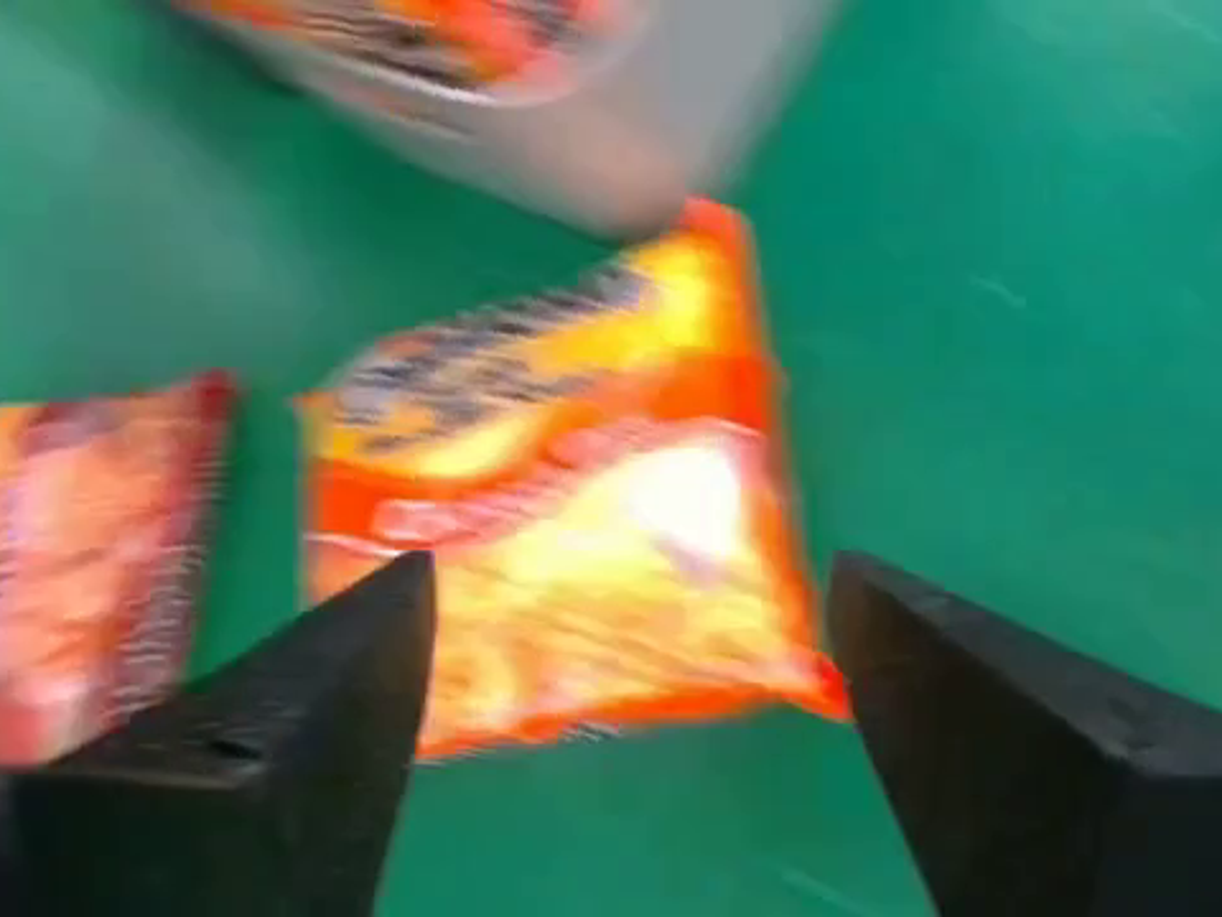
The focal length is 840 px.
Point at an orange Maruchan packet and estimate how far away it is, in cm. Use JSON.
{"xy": [540, 436], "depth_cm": 18.4}
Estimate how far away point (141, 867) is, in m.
0.045
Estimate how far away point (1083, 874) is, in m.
0.063
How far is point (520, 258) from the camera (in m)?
0.242
